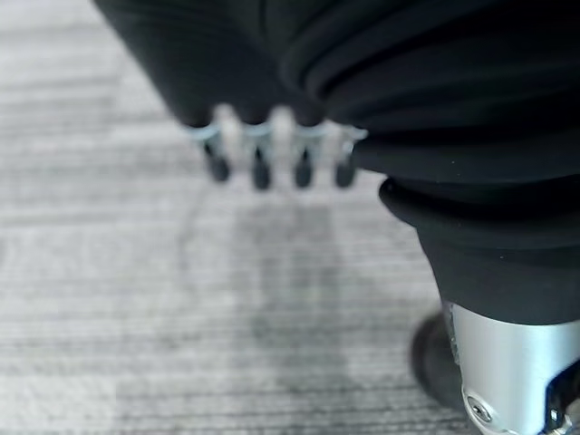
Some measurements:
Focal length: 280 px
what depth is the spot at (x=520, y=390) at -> 93 mm or so.
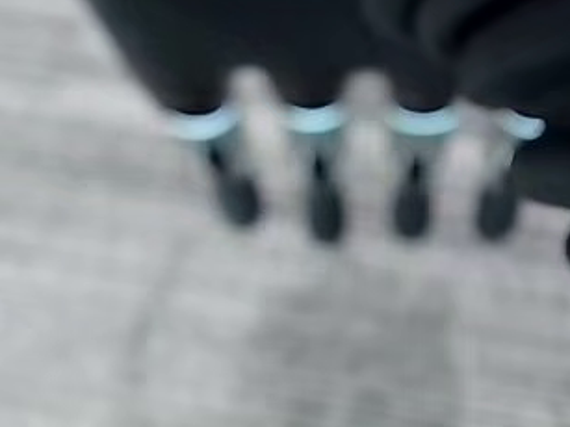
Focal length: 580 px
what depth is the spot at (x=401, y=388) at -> 259 mm or so.
